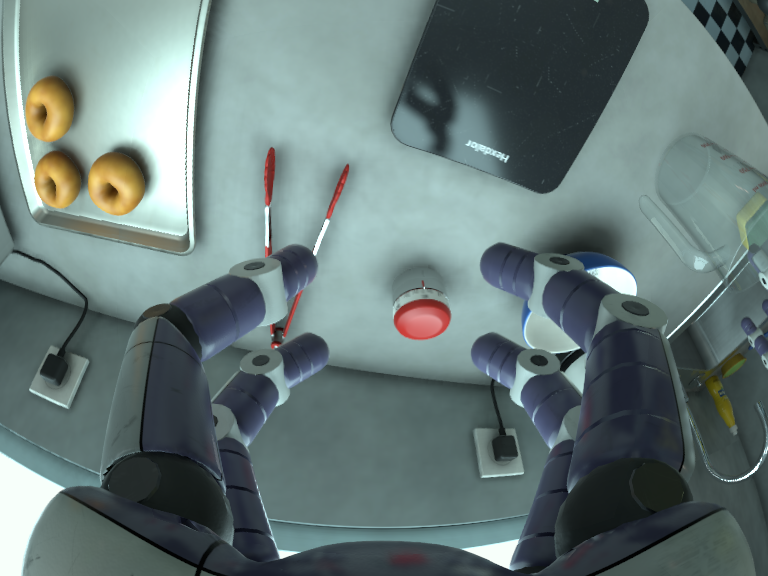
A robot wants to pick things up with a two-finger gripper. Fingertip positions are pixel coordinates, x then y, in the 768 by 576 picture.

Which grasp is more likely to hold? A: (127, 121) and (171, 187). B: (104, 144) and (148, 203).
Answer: B

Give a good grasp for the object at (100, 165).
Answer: [[98, 146], [146, 209]]

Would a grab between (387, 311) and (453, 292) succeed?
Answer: Yes

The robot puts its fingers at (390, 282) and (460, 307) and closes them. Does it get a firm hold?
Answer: Yes

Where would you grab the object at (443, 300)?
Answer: [[383, 308], [457, 298]]

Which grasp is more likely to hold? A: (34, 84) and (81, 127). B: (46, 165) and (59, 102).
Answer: A

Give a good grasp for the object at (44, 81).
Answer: [[46, 67], [69, 142]]

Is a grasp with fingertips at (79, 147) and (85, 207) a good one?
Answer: No

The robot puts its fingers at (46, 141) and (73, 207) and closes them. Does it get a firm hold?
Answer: Yes

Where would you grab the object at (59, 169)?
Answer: [[46, 143], [82, 203]]

